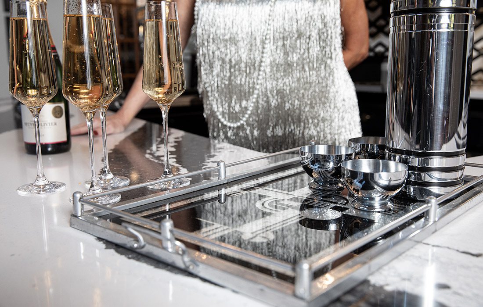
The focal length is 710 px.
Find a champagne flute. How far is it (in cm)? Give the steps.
Location: (117, 90)
Opposite edges: (109, 187), (111, 5)
Span in pixels = √((111 - 109)² + (187 - 5)²) = 182 px
Real span ≈ 24.7 cm
Distance = focal length × real span / span in pixels = 710 × 24.7 / 182 = 96.4 cm
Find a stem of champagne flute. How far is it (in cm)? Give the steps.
Location: (91, 152)
Opposite edges: (88, 112), (95, 192)
Span in pixels = √((95 - 88)² + (192 - 112)²) = 80 px
Real span ≈ 10.5 cm
Distance = focal length × real span / span in pixels = 710 × 10.5 / 80 = 93.2 cm
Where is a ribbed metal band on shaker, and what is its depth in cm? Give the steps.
Location: (433, 23)
Opposite edges: (389, 23), (474, 22)
Span in pixels = √((474 - 389)² + (23 - 22)²) = 85 px
Real span ≈ 9.7 cm
Distance = focal length × real span / span in pixels = 710 × 9.7 / 85 = 81.0 cm
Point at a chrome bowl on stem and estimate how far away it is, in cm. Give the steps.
Location: (373, 182)
Opposite edges: (343, 181), (404, 183)
Span in pixels = √((404 - 343)² + (183 - 181)²) = 61 px
Real span ≈ 6.7 cm
Distance = focal length × real span / span in pixels = 710 × 6.7 / 61 = 78.0 cm
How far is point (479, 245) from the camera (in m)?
0.748
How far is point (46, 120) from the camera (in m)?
1.211
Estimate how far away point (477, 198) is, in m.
0.874
